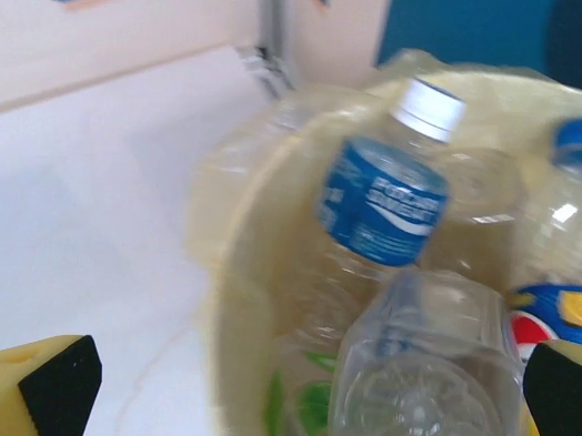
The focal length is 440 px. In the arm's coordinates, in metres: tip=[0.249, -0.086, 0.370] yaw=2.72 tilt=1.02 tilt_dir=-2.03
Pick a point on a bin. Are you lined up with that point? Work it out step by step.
Bin: at (224, 270)
Where the gripper would land, going straight down: (295, 417)
Offset right in the image ≈ -0.030 m
Offset up in the image ≈ 0.046 m
Image right, in the arm's axes = (cos(yaw), sin(yaw)) = (cos(2.72), sin(2.72)) = (-0.912, 0.409)
Image up, in the arm's axes = (-sin(yaw), cos(yaw)) = (-0.409, -0.912)
Move = offset right × image right + offset up × image up = -0.030 × (-0.912, 0.409) + 0.046 × (-0.409, -0.912) = (0.009, -0.054) m
New position = tip + move = (0.249, -0.086) + (0.009, -0.054) = (0.258, -0.140) m
Length of the move = √(0.009² + (-0.054)²) = 0.055 m
Lined up (within 0.02 m)? 0.055 ≥ 0.02, so no
